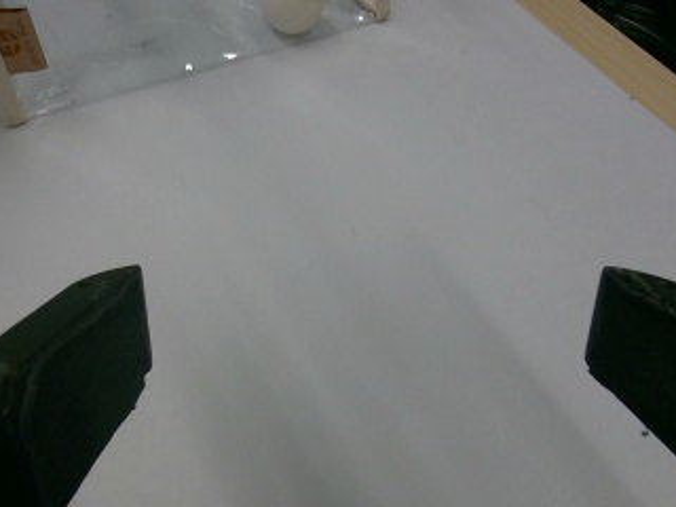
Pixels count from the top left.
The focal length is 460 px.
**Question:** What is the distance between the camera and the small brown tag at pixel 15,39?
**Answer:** The small brown tag at pixel 15,39 has a depth from the camera of 0.207 m.

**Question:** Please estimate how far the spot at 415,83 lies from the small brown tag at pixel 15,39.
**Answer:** The 3D distance between the spot at 415,83 and the small brown tag at pixel 15,39 comes to 0.218 m.

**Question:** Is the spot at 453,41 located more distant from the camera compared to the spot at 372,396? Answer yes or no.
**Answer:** yes

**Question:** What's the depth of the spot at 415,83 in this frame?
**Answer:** The distance from the camera to the spot at 415,83 comes out to 0.297 m.

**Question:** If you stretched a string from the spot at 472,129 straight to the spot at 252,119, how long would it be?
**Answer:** The straight-line distance between the spot at 472,129 and the spot at 252,119 is 0.132 m.

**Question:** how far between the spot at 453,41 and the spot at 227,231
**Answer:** Going straight from the spot at 453,41 to the spot at 227,231 covers 0.221 m.

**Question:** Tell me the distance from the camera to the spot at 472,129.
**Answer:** The depth of the spot at 472,129 is 0.282 m.

